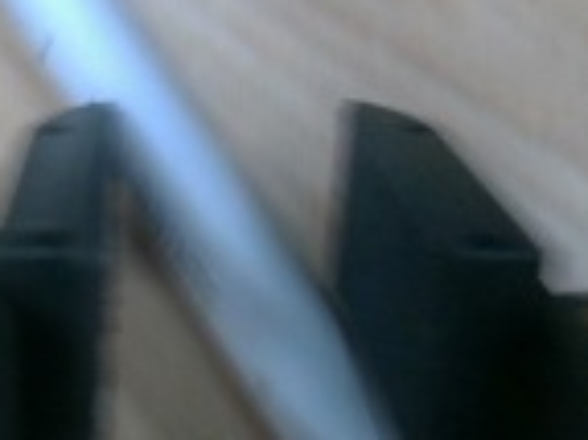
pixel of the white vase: No white vase in this image.
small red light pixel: Not in frame.
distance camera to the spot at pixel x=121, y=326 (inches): 4.3
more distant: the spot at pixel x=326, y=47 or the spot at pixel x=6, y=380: spot at pixel x=326, y=47
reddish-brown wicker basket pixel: No reddish-brown wicker basket visible.
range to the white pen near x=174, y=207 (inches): 4.3
